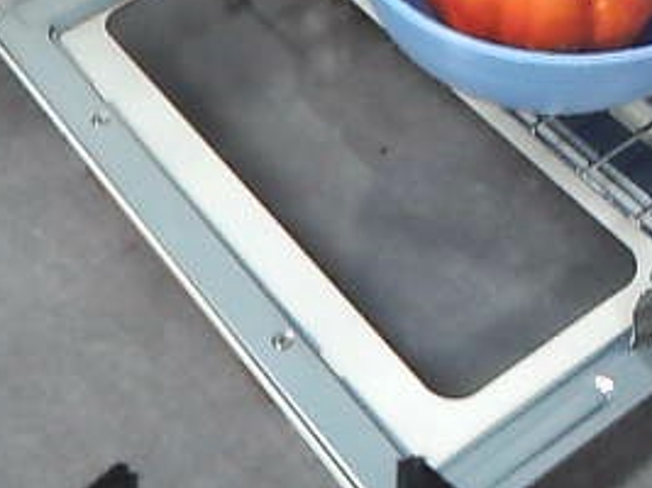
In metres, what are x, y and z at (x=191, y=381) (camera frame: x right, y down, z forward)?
(-0.050, 0.051, 0.405)

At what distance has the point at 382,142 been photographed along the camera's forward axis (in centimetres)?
46.1

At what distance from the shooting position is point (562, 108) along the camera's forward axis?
33.4cm

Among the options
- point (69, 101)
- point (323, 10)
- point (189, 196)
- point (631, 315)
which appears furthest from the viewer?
point (323, 10)

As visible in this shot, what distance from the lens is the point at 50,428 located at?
39.6 centimetres

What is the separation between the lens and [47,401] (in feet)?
1.316

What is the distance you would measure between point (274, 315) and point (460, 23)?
116 millimetres

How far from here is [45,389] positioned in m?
0.404

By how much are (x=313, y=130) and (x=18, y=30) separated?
0.132 metres

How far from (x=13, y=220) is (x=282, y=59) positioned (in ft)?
0.450

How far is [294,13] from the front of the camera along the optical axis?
0.503 metres

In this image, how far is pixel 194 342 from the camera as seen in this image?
16.30 inches

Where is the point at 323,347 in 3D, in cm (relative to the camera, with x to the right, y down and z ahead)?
(-0.1, 3.5, 37.2)

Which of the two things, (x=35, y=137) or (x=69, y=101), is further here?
(x=35, y=137)

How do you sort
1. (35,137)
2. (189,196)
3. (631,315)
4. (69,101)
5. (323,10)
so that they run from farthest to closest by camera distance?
(323,10), (35,137), (69,101), (189,196), (631,315)

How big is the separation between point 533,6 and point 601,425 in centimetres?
13.1

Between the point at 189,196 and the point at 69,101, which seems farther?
the point at 69,101

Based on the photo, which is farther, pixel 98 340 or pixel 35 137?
pixel 35 137

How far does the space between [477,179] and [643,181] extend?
0.234 feet

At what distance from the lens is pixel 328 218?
1.451ft

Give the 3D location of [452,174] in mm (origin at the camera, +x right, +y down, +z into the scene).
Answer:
(51, -28, 451)

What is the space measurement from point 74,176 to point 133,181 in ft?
0.195

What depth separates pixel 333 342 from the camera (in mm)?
373
